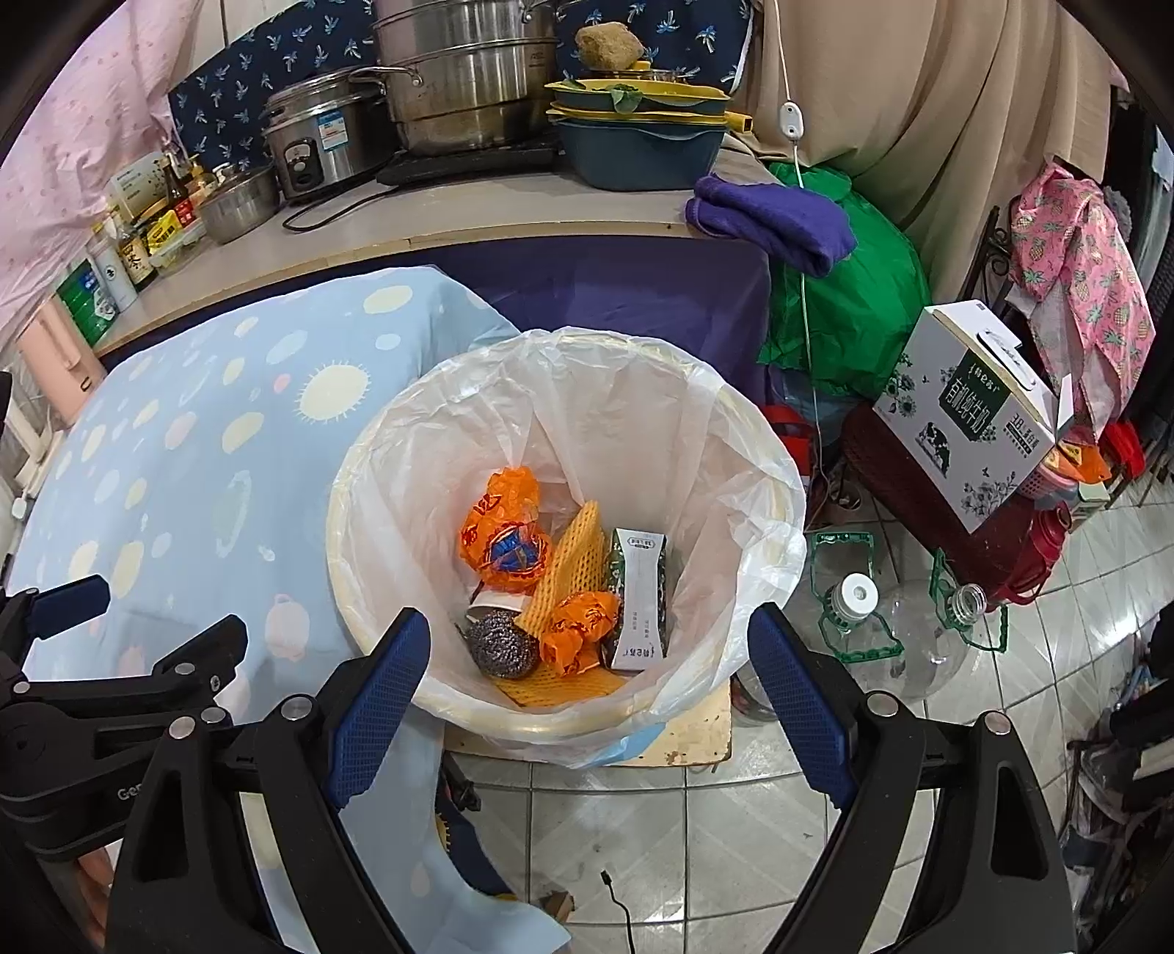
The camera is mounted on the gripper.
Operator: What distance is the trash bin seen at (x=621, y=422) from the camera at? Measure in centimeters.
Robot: 33.4 cm.
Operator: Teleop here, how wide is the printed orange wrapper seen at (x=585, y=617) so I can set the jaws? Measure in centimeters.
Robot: 3.8 cm wide.
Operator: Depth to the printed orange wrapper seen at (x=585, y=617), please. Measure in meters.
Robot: About 0.311 m from the camera.
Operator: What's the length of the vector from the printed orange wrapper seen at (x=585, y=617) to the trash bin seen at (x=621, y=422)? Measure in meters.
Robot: About 0.144 m.
